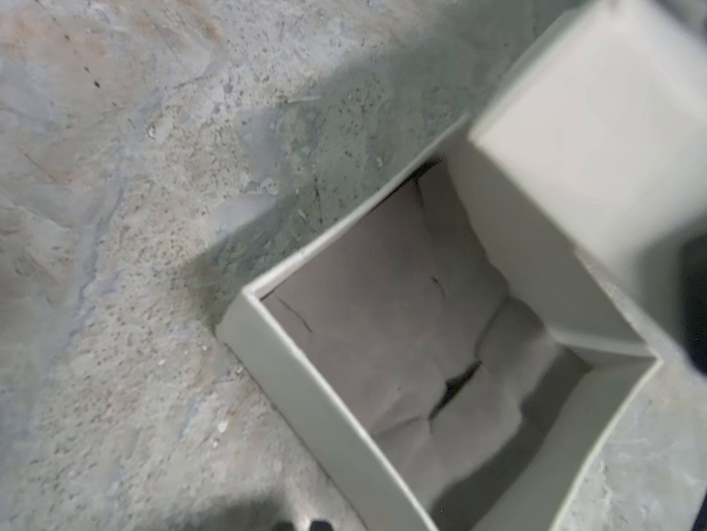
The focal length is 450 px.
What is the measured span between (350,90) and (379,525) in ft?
0.38

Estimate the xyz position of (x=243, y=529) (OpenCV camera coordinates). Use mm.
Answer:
(-25, 54, 95)

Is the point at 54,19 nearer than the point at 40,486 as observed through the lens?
No

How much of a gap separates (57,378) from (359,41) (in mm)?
129

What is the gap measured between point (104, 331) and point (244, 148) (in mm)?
58

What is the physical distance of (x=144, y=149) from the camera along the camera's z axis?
0.11m

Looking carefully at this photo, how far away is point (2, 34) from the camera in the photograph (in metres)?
0.10

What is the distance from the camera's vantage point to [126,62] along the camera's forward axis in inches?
4.51

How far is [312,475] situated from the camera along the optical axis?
10.5cm

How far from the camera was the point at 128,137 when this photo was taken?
0.11 meters

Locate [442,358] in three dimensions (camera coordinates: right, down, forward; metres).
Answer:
(0.024, 0.024, 0.127)

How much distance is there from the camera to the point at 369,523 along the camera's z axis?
0.10 metres

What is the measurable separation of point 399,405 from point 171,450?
2.22 inches

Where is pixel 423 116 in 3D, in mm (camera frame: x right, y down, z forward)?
(22, -45, 154)

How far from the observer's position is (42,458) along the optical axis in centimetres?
8.3

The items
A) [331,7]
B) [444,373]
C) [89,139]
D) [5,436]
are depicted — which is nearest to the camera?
[5,436]

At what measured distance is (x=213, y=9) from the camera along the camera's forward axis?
0.13 meters

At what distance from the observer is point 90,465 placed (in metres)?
0.09

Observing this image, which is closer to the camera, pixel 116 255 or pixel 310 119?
pixel 116 255

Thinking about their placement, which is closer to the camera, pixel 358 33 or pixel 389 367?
pixel 389 367

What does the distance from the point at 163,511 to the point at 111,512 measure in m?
0.01

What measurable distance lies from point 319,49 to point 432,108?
0.04m

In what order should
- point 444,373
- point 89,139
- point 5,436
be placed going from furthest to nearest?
point 444,373 → point 89,139 → point 5,436
